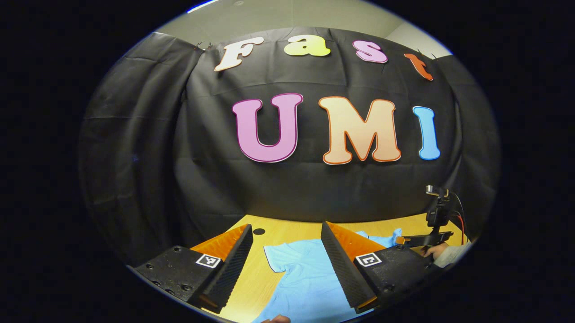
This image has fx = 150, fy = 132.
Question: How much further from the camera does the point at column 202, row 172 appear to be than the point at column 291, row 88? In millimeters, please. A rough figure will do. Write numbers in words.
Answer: One hundred thirty-one millimetres

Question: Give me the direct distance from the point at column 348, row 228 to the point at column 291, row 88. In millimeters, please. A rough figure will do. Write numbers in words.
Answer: Seven hundred eight millimetres

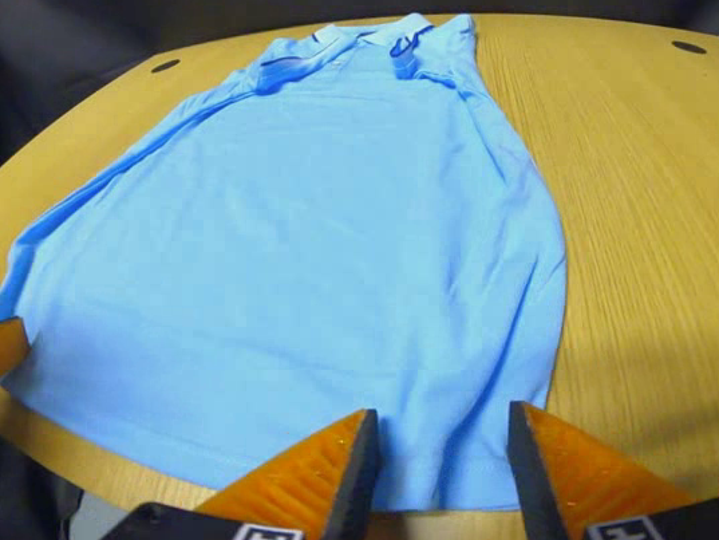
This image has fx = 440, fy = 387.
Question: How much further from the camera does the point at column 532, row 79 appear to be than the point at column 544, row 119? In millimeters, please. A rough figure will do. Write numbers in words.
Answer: Fifty-eight millimetres

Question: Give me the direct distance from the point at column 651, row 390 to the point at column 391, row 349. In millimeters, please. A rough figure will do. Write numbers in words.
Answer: One hundred thirteen millimetres

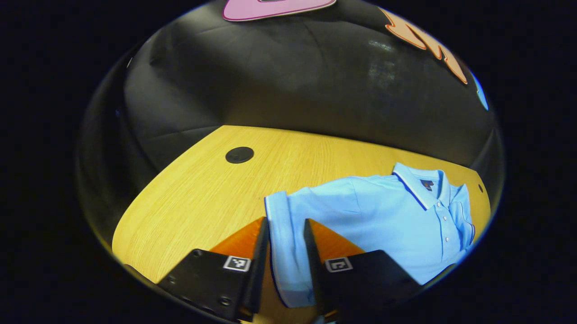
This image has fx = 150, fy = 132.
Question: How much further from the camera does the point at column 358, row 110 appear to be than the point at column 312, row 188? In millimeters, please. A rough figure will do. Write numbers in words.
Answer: Seventy-two millimetres

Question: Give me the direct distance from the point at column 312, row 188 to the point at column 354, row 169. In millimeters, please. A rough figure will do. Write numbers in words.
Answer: Eighty-nine millimetres

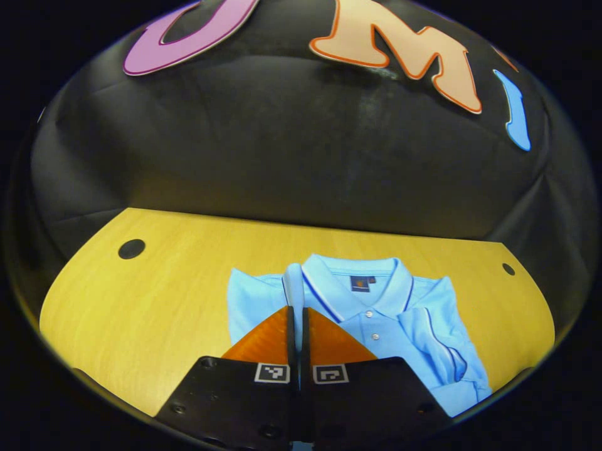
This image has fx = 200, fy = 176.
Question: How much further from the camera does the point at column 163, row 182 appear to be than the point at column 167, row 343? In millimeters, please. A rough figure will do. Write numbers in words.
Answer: One hundred fifty-five millimetres

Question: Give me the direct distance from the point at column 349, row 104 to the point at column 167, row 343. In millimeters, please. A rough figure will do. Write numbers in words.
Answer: Three hundred ninety-two millimetres

